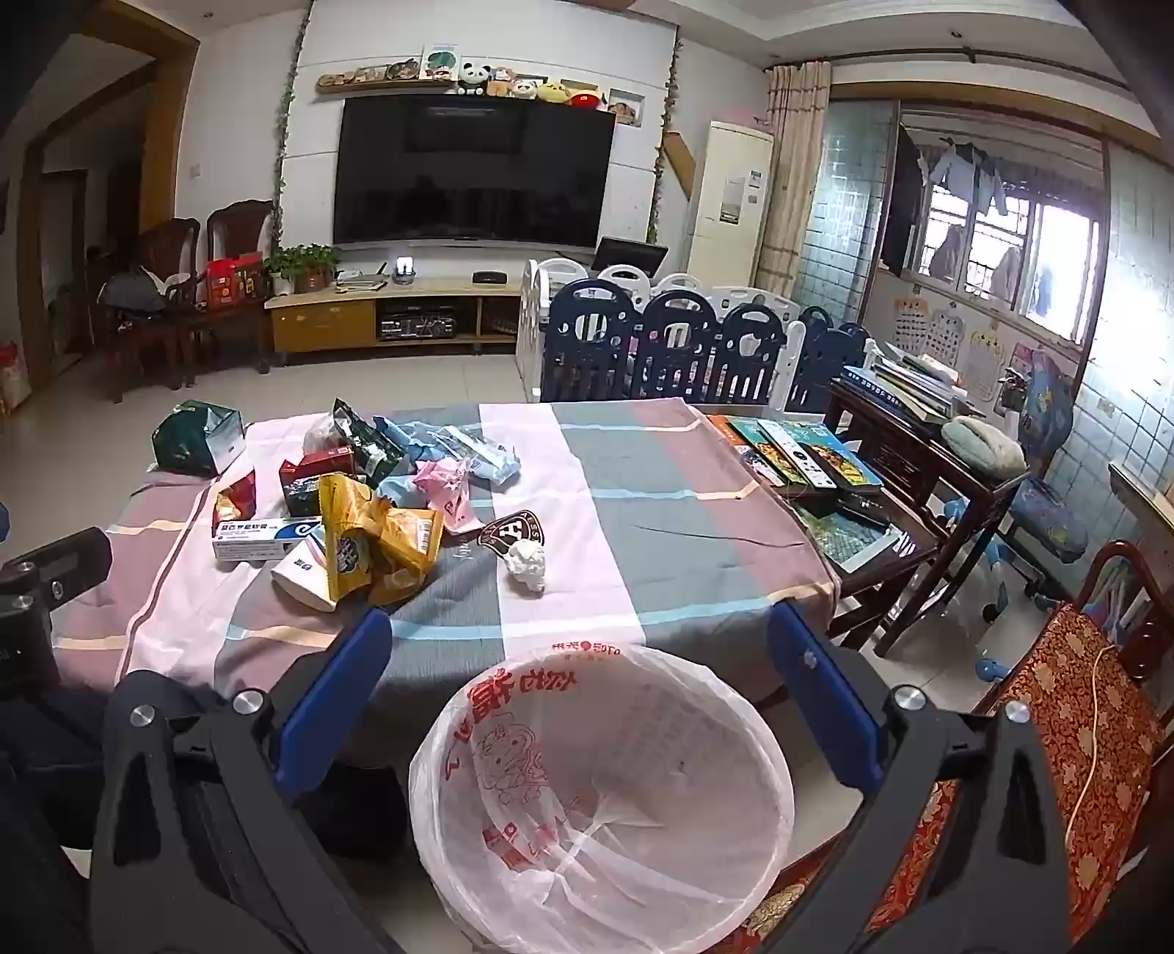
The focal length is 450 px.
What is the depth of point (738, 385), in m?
2.00
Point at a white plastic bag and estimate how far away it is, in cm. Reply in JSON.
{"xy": [602, 792], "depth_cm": 42.7}
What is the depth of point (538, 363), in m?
1.79
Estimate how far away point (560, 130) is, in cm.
218.0
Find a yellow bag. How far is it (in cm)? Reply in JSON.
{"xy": [370, 547], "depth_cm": 36.9}
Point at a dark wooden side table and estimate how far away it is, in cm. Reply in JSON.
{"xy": [917, 439], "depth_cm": 81.4}
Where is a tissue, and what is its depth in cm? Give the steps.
Location: (526, 564)
Opposite edges: (525, 539), (525, 587)
Apparent size = 587 - 539 = 48 px
True size: about 4.7 cm
Depth = focal length * true size / apparent size = 450 * 4.7 / 48 = 44.1 cm
